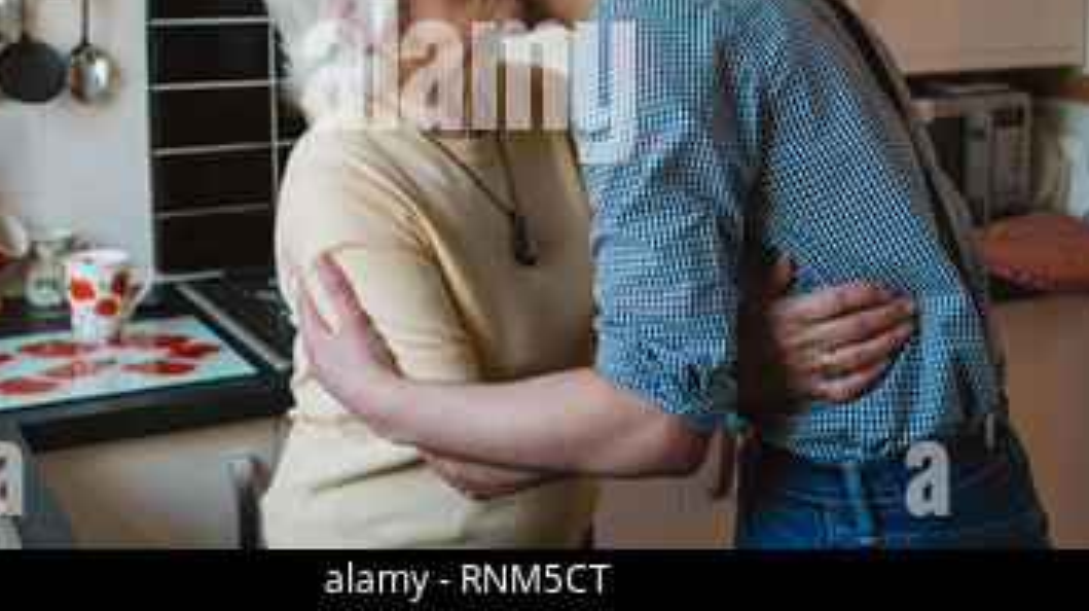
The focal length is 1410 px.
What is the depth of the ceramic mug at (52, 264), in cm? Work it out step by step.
Edge pixels: (60, 229), (41, 309)
Physical span ≈ 12.4 cm
Span in the image = sqrt((60 - 41)^2 + (309 - 229)^2) = 82 px
Distance from the camera = focal length * physical span / span in the image = 1410 * 12.4 / 82 = 213.2 cm
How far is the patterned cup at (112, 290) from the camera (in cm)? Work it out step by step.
Edge pixels: (107, 248), (107, 344)
Physical span ≈ 13.1 cm
Span in the image = 344 - 248 = 96 px
Distance from the camera = focal length * physical span / span in the image = 1410 * 13.1 / 96 = 192.4 cm
